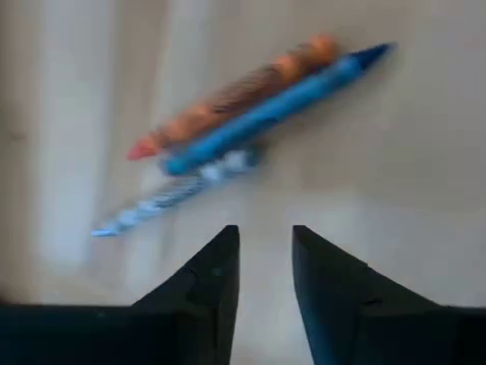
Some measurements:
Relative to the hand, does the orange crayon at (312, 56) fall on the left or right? I'd say right.
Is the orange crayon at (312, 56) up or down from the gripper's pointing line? To aim directly at the orange crayon at (312, 56), the end effector must shift, in its own frame, up.
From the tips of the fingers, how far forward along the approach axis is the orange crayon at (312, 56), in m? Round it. 0.02 m from the fingertips.
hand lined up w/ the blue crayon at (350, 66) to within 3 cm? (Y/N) N
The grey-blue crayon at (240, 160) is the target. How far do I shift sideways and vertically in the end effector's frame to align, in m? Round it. Move the gripper 0.01 m to the left and 0.02 m up.
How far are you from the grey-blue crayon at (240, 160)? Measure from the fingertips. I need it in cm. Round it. 3 cm in a straight line.
